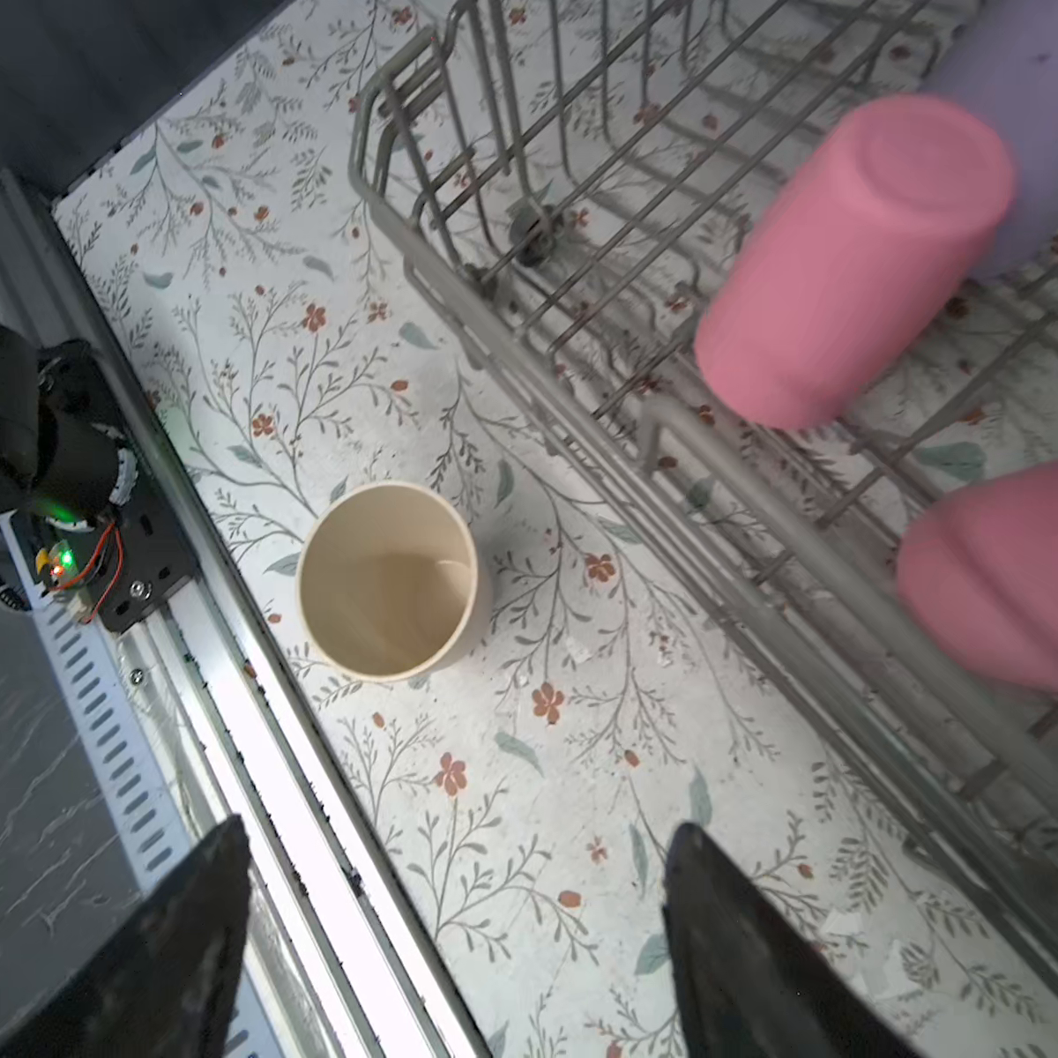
How wide is the pink plastic tumbler near (872, 233) where the fingers would close on it?
Somewhere near 2.6 inches.
